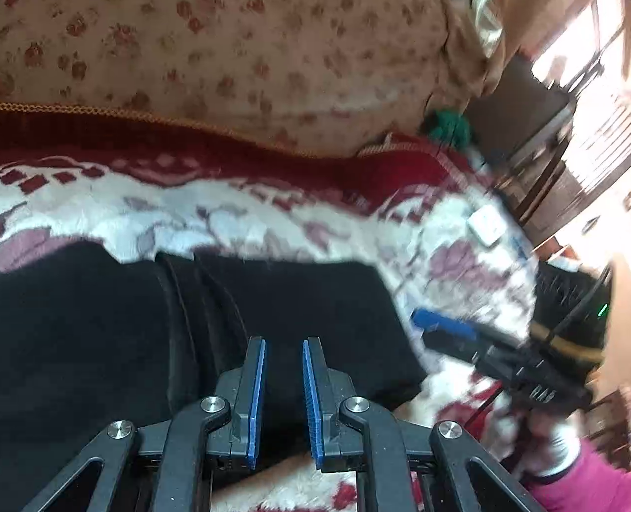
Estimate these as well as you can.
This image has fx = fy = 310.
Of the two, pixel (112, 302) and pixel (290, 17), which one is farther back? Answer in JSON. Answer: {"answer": "pixel (290, 17)"}
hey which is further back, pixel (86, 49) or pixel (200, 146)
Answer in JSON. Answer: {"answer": "pixel (200, 146)"}
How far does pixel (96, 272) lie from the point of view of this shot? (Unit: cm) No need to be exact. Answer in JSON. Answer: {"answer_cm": 13}
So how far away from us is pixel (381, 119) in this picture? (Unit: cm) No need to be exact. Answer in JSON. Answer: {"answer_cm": 55}
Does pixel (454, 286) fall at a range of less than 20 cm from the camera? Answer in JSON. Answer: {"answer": false}
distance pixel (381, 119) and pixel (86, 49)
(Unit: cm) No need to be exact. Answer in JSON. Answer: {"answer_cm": 51}
